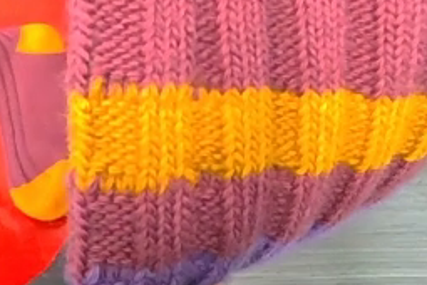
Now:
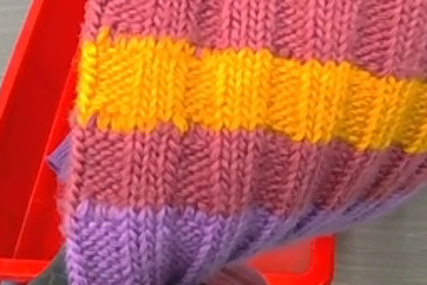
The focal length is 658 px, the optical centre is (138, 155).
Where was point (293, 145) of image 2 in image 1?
moved
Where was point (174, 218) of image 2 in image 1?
moved
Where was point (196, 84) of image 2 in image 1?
moved
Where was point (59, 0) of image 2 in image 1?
out of view
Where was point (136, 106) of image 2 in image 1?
moved
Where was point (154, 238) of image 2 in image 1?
moved
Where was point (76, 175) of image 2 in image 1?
moved
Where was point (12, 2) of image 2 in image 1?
out of view
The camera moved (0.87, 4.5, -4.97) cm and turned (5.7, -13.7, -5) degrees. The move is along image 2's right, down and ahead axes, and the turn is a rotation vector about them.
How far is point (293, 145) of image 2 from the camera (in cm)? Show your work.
Match in image 1: it moved, so can't triangulate
Depth by eye ≈ 9.1 cm
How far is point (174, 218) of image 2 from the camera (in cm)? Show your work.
Match in image 1: it moved, so can't triangulate
Depth by eye ≈ 8.7 cm
